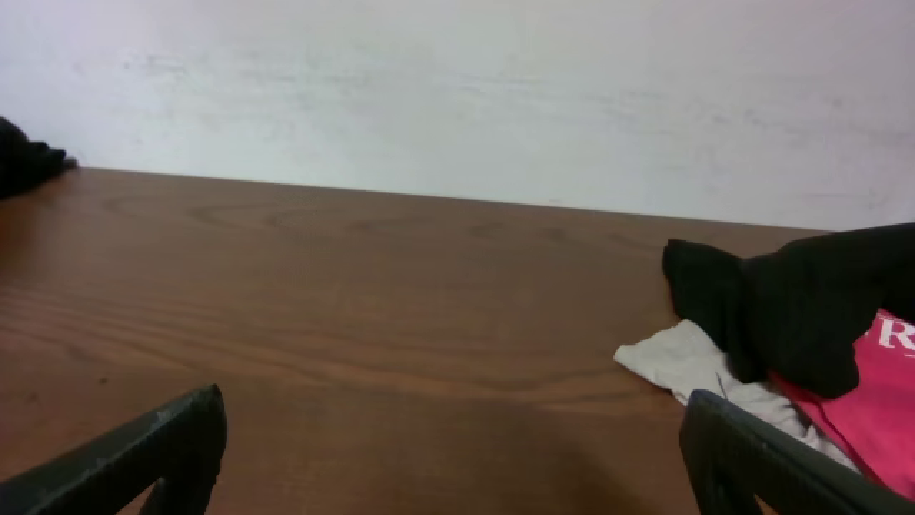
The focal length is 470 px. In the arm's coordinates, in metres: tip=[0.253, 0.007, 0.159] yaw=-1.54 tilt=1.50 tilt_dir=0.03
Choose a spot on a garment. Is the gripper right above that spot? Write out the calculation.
Garment: pixel (801, 306)
Going straight down, the gripper lands: below the image
Error right in the image ≈ 0.228 m
Error up in the image ≈ 0.184 m
Image right, in the arm's axes = (cos(yaw), sin(yaw)) = (cos(-1.54), sin(-1.54)) = (0.031, -1.000)
Image up, in the arm's axes = (-sin(yaw), cos(yaw)) = (1.000, 0.031)
Move = error right · image right + error up · image up = 0.228 · (0.031, -1.000) + 0.184 · (1.000, 0.031) = (0.191, -0.222) m
Goal = tip + move = (0.253, 0.007) + (0.191, -0.222) = (0.444, -0.215) m
Length of the move = √(0.191² + (-0.222)²) = 0.293 m
Lined up (within 0.02 m)? 0.293 ≥ 0.02, so no
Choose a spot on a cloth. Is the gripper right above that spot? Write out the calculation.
Cloth: pixel (686, 364)
Going straight down, the gripper lands: below the image
Error right in the image ≈ 0.179 m
Error up in the image ≈ 0.206 m
Image right, in the arm's axes = (cos(yaw), sin(yaw)) = (cos(-1.54), sin(-1.54)) = (0.031, -1.000)
Image up, in the arm's axes = (-sin(yaw), cos(yaw)) = (1.000, 0.031)
Move = error right · image right + error up · image up = 0.179 · (0.031, -1.000) + 0.206 · (1.000, 0.031) = (0.212, -0.173) m
Goal = tip + move = (0.253, 0.007) + (0.212, -0.173) = (0.465, -0.166) m
Length of the move = √(0.212² + (-0.173)²) = 0.274 m
Lined up (within 0.02 m)? 0.274 ≥ 0.02, so no
